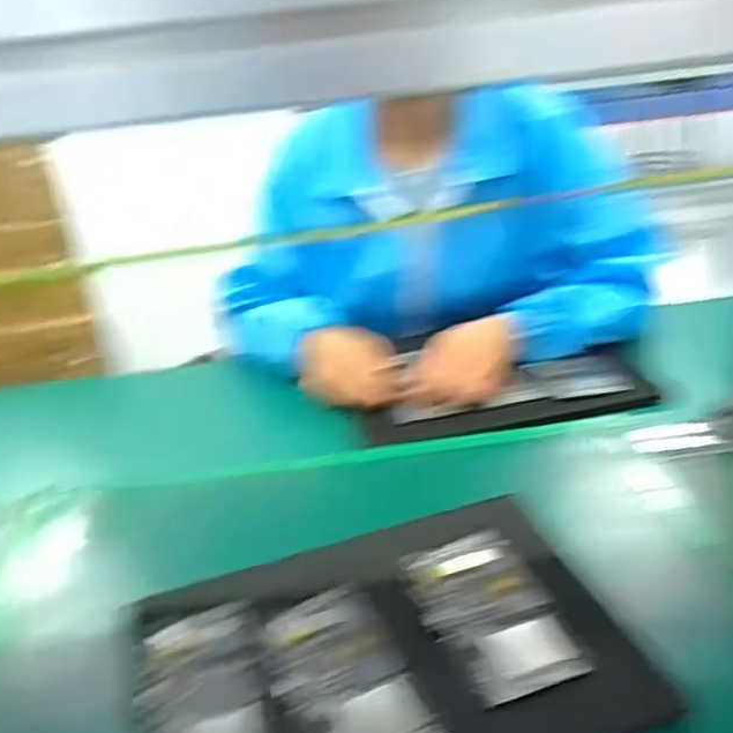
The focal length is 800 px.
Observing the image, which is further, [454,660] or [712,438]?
[712,438]

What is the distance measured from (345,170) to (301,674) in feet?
1.98

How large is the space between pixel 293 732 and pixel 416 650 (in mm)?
104

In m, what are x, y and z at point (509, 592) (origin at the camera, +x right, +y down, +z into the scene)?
(0.106, 0.167, 0.582)

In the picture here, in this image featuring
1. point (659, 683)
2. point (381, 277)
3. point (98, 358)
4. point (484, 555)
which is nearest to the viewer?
point (659, 683)

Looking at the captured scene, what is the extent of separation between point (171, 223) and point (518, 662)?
3.783 ft

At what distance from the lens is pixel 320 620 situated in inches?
23.01

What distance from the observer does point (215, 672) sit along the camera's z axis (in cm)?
54.9

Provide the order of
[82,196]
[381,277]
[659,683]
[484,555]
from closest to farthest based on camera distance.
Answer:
[659,683]
[484,555]
[381,277]
[82,196]

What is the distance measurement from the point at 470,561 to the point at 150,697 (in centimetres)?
25.2

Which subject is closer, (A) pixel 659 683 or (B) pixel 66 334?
(A) pixel 659 683

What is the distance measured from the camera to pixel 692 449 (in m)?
0.84

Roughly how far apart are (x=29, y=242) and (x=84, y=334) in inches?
8.08

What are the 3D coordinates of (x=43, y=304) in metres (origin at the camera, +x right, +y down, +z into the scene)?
(-0.592, -0.113, 1.486)

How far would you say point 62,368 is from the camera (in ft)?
5.09

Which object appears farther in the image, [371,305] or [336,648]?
[371,305]

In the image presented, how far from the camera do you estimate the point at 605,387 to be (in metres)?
0.86

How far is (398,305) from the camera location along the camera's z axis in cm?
101.0

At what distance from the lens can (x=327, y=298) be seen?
101.0 cm

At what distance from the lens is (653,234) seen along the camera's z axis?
0.93 m

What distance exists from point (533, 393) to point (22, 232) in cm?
98.5

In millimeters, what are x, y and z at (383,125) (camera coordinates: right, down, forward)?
(20, -270, 921)

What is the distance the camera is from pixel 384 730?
1.633ft
